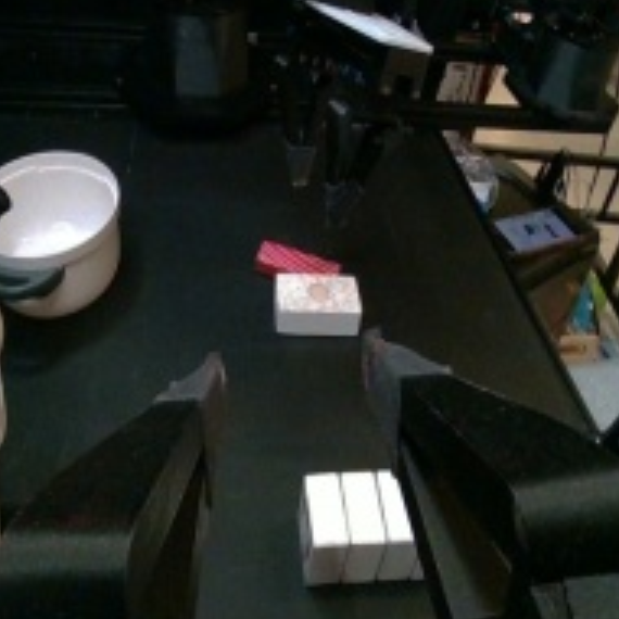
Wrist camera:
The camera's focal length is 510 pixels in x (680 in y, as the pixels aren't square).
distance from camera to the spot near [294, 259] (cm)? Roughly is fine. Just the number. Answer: 48
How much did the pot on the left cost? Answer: Can't tell from the photo.
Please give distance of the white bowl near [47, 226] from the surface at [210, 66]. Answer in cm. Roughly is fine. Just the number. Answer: 24
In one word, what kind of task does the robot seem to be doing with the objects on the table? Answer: Manipulation
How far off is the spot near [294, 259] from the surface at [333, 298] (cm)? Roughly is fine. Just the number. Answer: 6
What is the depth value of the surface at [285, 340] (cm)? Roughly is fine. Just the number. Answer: 44
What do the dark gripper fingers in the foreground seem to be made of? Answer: They seem to be made of hard plastic or metal.
